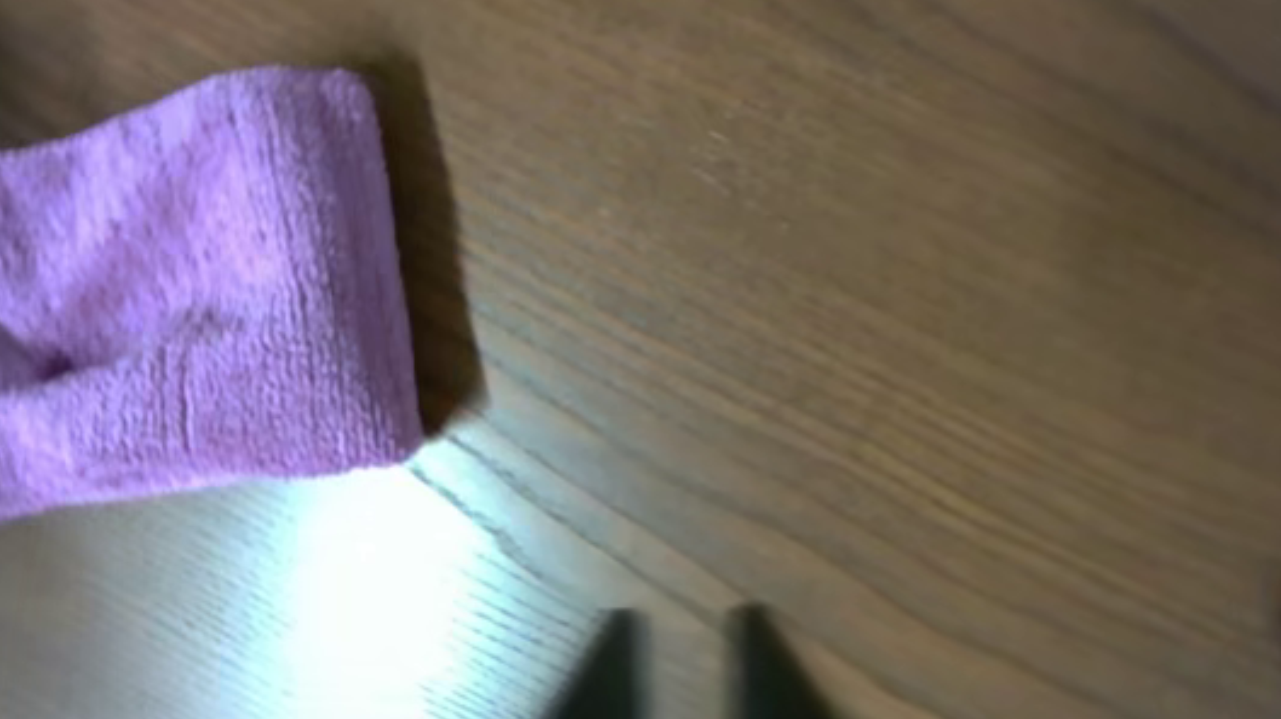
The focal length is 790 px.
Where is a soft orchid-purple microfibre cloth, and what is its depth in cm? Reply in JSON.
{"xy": [161, 332], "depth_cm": 22.3}
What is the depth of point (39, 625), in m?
0.285
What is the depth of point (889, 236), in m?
0.234
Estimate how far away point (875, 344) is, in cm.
23.9
